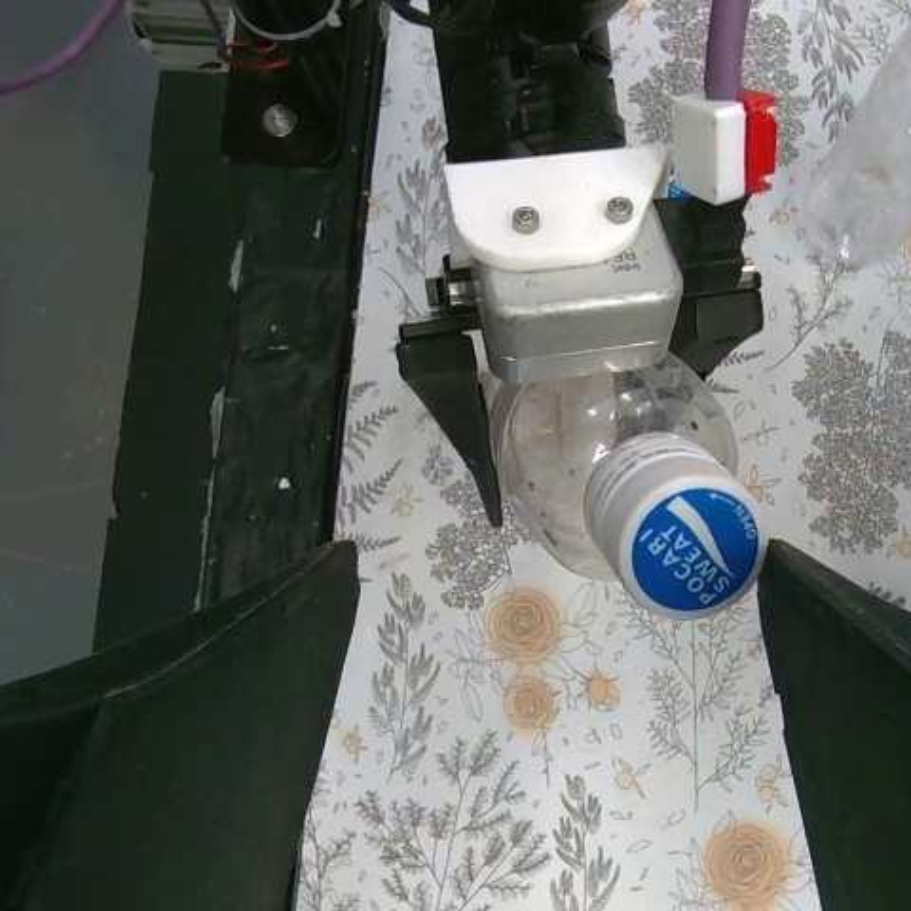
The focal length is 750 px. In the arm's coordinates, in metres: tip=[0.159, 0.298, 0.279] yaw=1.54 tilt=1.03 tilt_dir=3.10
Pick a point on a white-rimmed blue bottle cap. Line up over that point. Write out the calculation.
White-rimmed blue bottle cap: at (672, 522)
Going straight down, the gripper lands at: (554, 564)
Gap right in the image ≈ 0.021 m
Gap up in the image ≈ 0.007 m
Image right, in the arm's axes = (cos(yaw), sin(yaw)) = (cos(1.54), sin(1.54)) = (0.031, 1.000)
Image up, in the arm's axes = (-sin(yaw), cos(yaw)) = (-1.000, 0.031)
Move = gap right × image right + gap up × image up = 0.021 × (0.031, 1.000) + 0.007 × (-1.000, 0.031) = (-0.006, 0.021) m
Goal = tip + move = (0.159, 0.298) + (-0.006, 0.021) = (0.153, 0.319) m
Distance to move = √((-0.006)² + 0.021²) = 0.022 m
Lined up already (within 0.02 m)? 0.022 ≥ 0.02, so no
